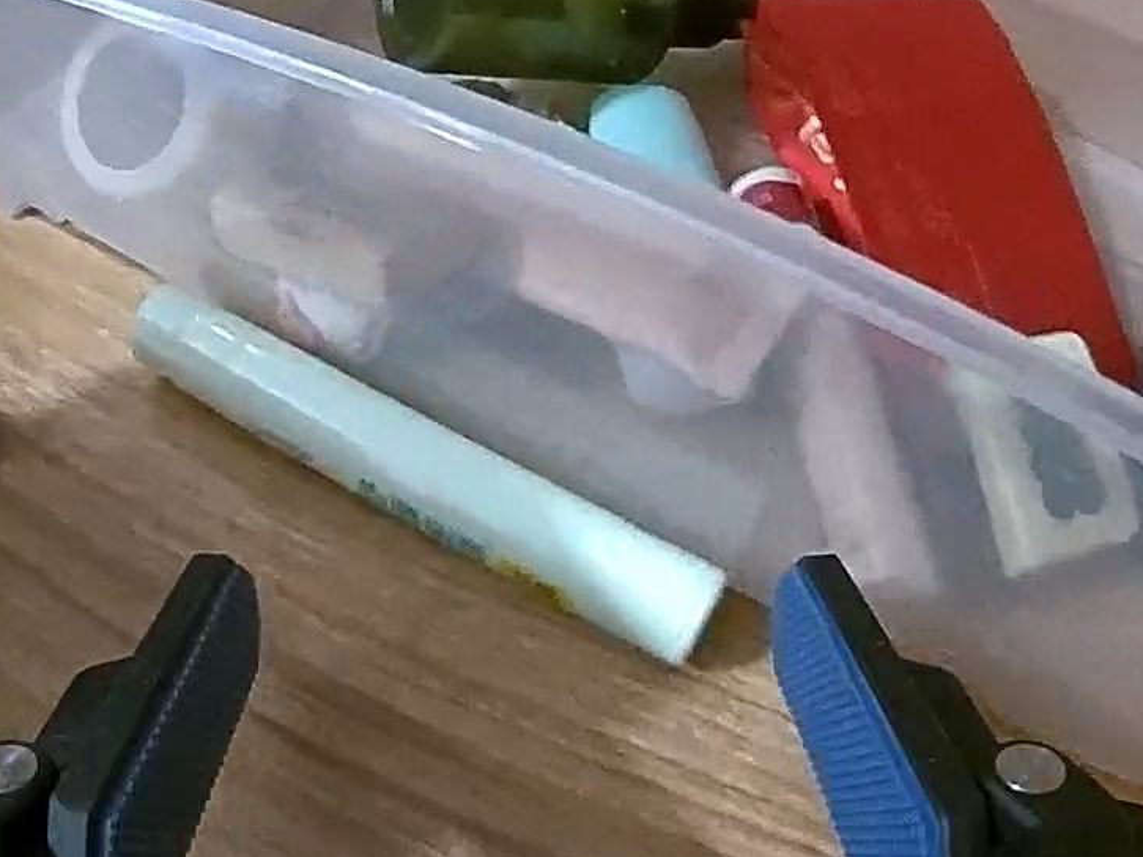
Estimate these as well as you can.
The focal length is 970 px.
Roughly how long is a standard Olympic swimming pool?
50 metres
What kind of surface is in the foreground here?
A wood-grain surface
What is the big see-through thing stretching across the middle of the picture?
A translucent plastic bin
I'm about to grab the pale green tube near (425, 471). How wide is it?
1.5 cm.
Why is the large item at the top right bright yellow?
It isn't yellow; it's red.
